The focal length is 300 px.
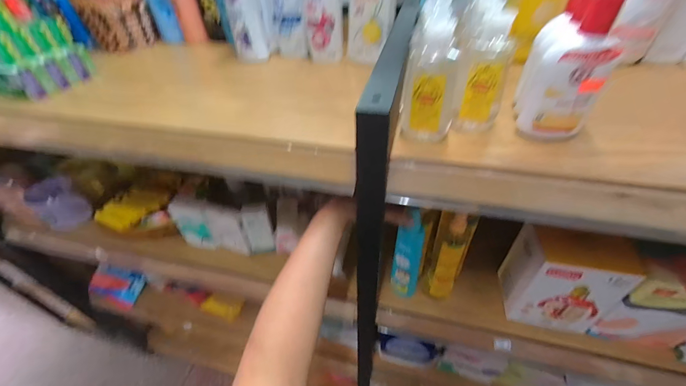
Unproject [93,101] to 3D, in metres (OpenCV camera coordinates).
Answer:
(-0.366, -0.135, 0.438)

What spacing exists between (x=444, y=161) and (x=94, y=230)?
0.757m

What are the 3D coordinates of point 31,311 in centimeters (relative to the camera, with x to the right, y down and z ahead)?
(-141.3, 54.0, 135.8)

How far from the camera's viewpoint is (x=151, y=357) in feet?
3.945

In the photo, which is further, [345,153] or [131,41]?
[131,41]

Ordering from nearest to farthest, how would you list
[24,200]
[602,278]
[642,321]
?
[602,278]
[642,321]
[24,200]

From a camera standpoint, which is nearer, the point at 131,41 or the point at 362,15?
the point at 362,15

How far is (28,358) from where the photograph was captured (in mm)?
1233

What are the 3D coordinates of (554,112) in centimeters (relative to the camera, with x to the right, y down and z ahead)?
(20.8, -7.9, 29.4)

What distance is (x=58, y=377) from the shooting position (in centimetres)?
118.1

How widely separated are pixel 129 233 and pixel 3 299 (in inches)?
56.72

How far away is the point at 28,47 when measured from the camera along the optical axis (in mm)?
439

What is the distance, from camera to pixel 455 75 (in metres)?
0.305

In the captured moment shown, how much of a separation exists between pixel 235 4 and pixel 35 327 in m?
1.713

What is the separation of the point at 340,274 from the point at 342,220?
7.64 inches

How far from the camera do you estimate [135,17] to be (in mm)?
565

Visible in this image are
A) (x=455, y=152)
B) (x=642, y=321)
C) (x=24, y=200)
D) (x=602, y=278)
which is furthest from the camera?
(x=24, y=200)

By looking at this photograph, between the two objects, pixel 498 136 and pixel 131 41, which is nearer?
pixel 498 136

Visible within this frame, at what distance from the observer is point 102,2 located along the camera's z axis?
0.525 metres

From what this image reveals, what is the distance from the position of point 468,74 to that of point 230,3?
1.266 ft

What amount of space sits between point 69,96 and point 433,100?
53.6 centimetres

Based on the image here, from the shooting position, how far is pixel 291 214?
632 mm

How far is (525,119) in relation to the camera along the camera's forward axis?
0.313 m
